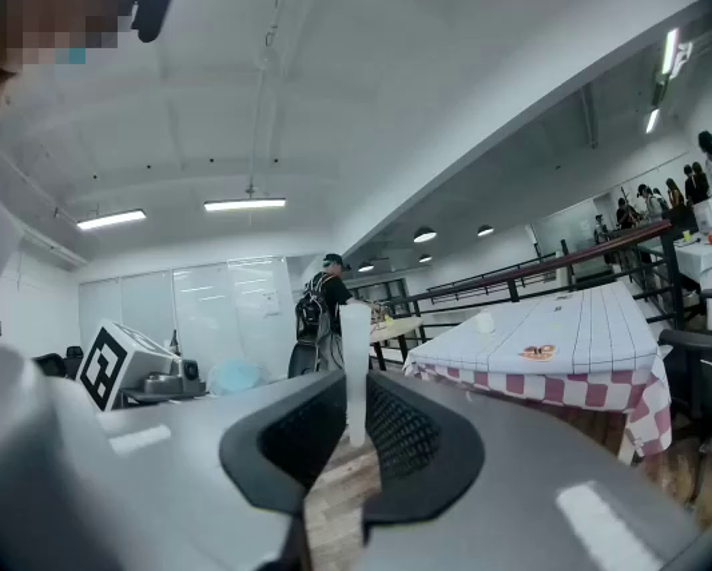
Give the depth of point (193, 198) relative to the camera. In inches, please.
About 116.8 in
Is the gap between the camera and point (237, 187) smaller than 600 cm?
Yes
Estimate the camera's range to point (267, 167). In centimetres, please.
About 299.2 cm
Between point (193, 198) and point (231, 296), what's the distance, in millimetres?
About 2011 mm
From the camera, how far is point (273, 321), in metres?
About 3.623 m
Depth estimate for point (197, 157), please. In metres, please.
About 2.284 m
